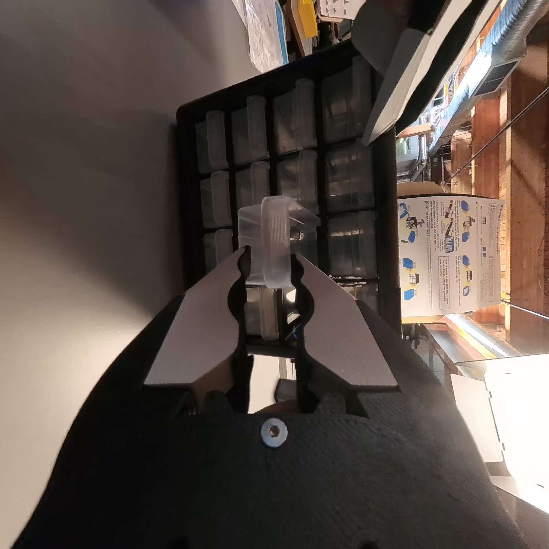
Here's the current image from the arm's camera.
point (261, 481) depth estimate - 4.4 cm
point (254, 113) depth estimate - 21.6 cm
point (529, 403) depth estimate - 44.6 cm
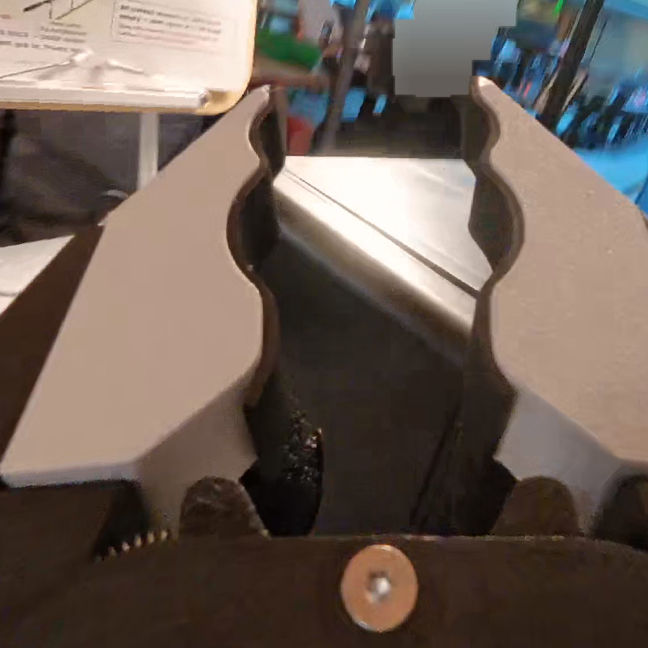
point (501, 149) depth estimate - 10.4 cm
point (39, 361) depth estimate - 8.0 cm
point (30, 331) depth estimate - 8.3 cm
